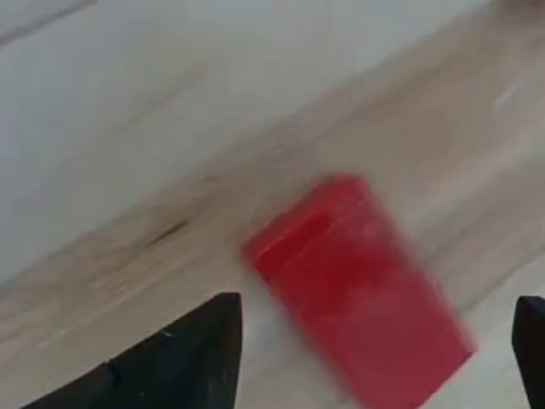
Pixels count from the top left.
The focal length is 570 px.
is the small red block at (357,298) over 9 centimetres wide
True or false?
False
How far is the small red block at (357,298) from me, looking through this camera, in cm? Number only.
14.7
